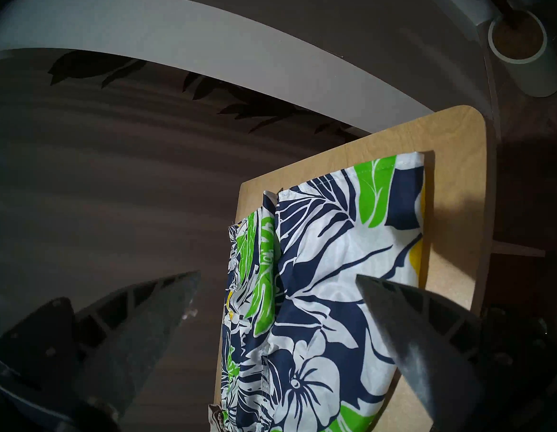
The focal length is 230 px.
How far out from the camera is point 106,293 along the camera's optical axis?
937 millimetres

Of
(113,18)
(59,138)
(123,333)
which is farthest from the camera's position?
(59,138)

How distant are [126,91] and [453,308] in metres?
1.314

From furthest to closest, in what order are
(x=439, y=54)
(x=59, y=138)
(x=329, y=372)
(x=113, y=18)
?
(x=59, y=138) → (x=439, y=54) → (x=113, y=18) → (x=329, y=372)

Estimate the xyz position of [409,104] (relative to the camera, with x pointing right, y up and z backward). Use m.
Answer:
(0.315, 0.267, -0.513)

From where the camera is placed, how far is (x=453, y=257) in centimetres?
13.3

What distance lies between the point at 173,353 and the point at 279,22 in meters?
1.329

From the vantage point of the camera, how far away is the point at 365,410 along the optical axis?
0.148 m

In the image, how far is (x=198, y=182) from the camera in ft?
3.564

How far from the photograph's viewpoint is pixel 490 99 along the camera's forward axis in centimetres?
67.8

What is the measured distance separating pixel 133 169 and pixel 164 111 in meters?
0.307

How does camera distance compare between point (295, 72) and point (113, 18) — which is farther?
point (295, 72)

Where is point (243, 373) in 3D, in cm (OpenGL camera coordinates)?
(-5.0, -22.5, -31.3)

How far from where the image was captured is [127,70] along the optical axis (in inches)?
32.49

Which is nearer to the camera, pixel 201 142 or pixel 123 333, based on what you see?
pixel 123 333

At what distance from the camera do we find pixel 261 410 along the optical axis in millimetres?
315

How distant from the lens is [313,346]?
217mm

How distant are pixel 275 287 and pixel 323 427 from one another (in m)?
0.185

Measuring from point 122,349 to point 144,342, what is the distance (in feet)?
0.037

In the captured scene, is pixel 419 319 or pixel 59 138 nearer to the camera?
pixel 419 319

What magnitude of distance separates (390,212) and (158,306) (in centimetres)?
15.6

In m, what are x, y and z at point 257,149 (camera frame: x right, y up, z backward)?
(-0.110, 0.347, -1.194)

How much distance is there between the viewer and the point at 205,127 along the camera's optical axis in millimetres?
1094
